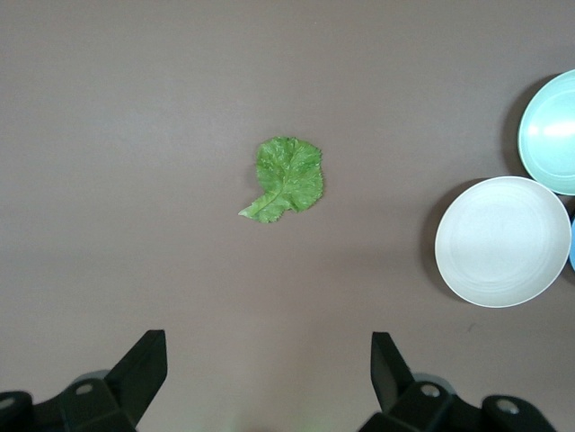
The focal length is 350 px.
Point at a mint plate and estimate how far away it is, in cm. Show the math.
Position in the image: (549, 132)
Opposite edges: (546, 84), (546, 186)
Size in pixels = 186 - 84 = 102 px
Real size: about 16.1 cm
Depth = focal length * real size / size in pixels = 350 * 16.1 / 102 = 55.2 cm
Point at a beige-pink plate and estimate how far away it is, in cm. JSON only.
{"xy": [504, 242], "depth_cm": 59.2}
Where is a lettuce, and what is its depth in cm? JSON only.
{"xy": [292, 176], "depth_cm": 58.8}
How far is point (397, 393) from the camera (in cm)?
11.3
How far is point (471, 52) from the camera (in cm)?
55.6
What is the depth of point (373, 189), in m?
0.596
